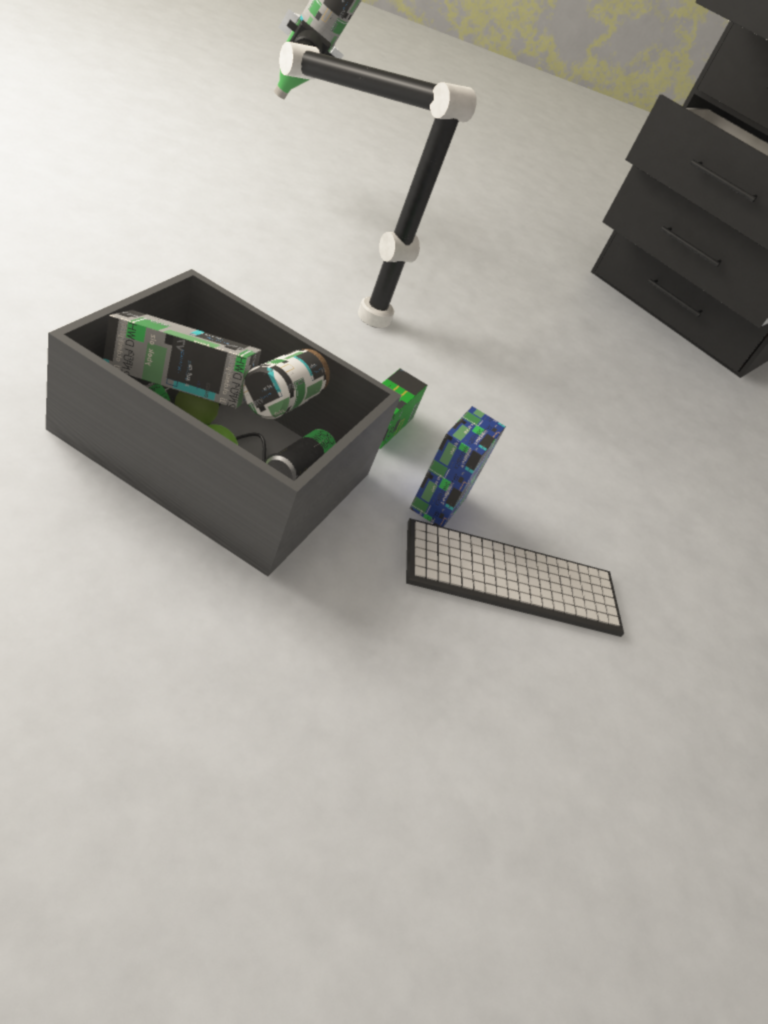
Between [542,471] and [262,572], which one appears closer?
[262,572]

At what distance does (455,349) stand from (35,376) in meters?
0.852

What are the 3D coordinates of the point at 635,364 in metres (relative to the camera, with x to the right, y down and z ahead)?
(0.618, -0.363, 1.906)

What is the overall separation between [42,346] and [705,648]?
1.185m

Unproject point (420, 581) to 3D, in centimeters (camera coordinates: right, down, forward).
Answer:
(5.4, 10.3, 114.6)

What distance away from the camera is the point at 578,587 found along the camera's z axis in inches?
48.92

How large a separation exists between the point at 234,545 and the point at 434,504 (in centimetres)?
33.7

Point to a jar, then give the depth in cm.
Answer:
[285,383], 105.7 cm

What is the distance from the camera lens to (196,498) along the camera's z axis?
1.060 metres

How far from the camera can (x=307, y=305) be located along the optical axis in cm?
160.7

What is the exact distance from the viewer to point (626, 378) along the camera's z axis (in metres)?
1.839

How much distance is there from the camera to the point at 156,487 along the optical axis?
3.567 feet

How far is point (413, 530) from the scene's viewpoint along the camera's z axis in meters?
1.216

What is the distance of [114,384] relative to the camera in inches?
39.98

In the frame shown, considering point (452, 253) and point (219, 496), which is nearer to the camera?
point (219, 496)

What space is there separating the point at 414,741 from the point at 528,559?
0.404 metres

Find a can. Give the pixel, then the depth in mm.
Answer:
(302, 453), 1128 mm

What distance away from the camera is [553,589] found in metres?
1.220

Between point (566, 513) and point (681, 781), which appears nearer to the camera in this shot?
point (681, 781)
